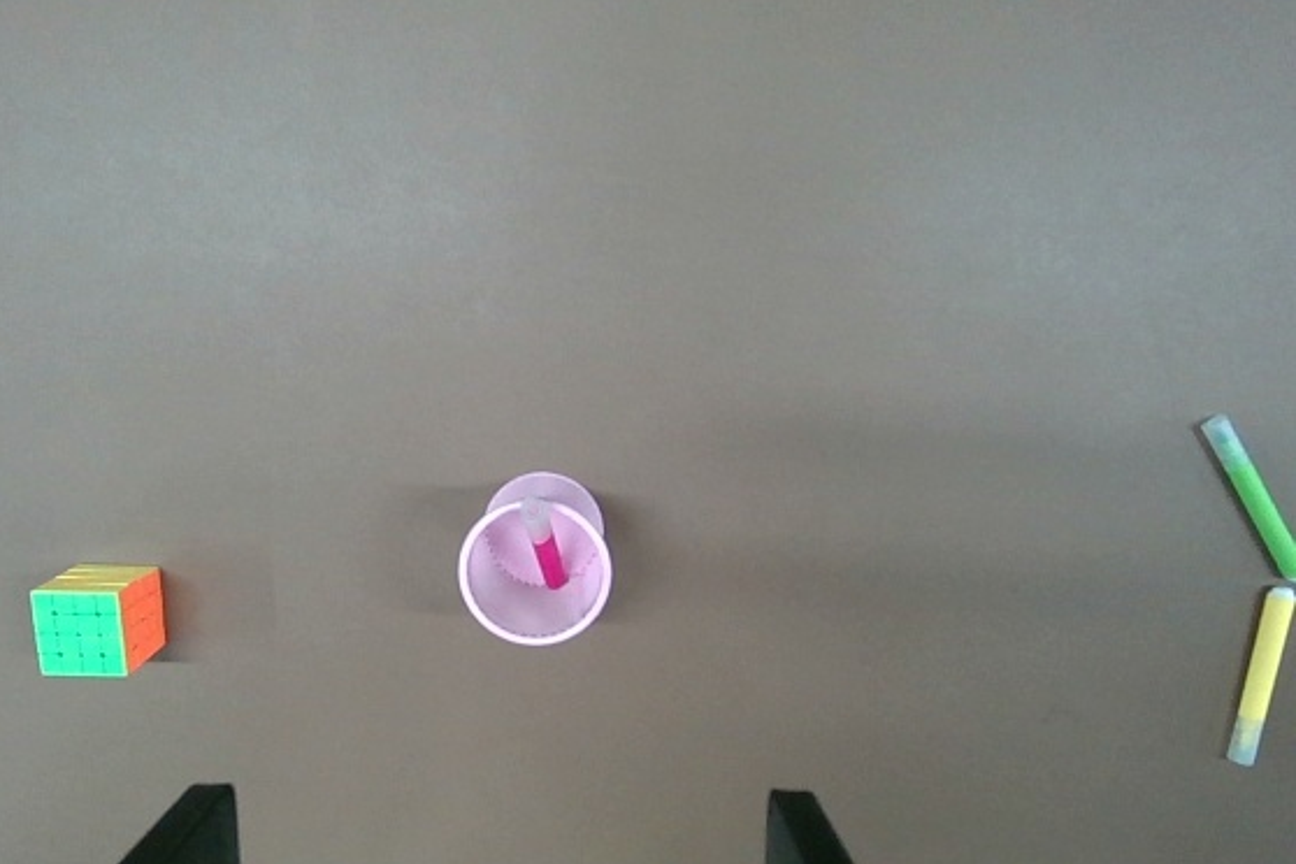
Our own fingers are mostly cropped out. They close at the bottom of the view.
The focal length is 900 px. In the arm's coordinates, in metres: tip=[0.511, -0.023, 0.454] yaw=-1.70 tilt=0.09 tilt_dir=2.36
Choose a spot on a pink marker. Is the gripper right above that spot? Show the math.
Pink marker: at (535, 512)
Where the gripper would land: (574, 514)
Error right in the image: about -0.023 m
Error up in the image: about 0.000 m
Image right, in the arm's axes = (cos(yaw), sin(yaw)) = (cos(-1.70), sin(-1.70)) = (-0.129, -0.992)
Image up, in the arm's axes = (-sin(yaw), cos(yaw)) = (0.992, -0.129)
Move = error right * image right + error up * image up = -0.023 * (-0.129, -0.992) + 0.000 * (0.992, -0.129) = (0.003, 0.023) m
Target = tip + move = (0.511, -0.023) + (0.003, 0.023) = (0.514, 0.000) m
Distance to move = sqrt(0.003^2 + 0.023^2) = 0.023 m
Lined up (within 0.02 m)? 0.023 >= 0.02, so no
